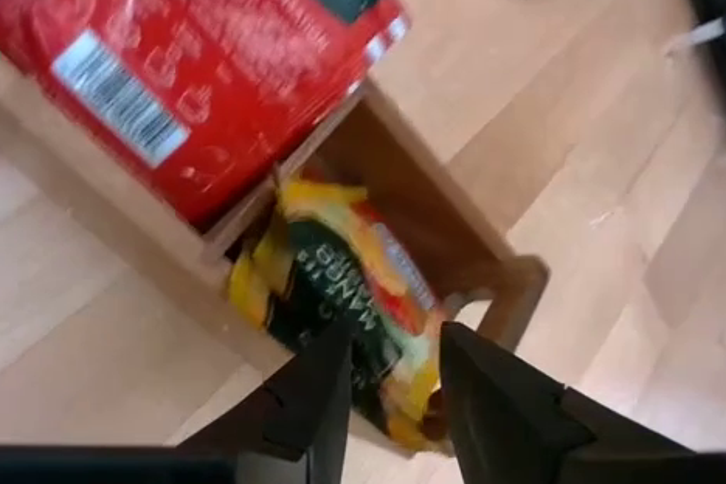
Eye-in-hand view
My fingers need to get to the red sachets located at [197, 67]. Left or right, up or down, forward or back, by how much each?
To bring the fingertips to the red sachets located at [197, 67], the gripper must move 1.7 in left, 2.2 in up and 1.2 in forward.
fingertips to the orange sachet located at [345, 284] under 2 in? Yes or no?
yes
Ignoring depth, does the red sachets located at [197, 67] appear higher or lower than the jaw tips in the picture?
In the picture, the red sachets located at [197, 67] appears higher than the jaw tips.
